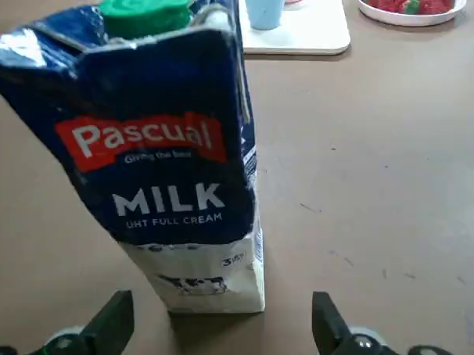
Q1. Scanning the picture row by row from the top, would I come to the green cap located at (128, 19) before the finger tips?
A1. Yes

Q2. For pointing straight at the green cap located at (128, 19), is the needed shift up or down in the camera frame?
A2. Up

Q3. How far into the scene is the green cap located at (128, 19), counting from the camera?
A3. Approx. 3.9 in

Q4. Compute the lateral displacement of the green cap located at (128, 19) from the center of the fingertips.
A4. 1.1 in left

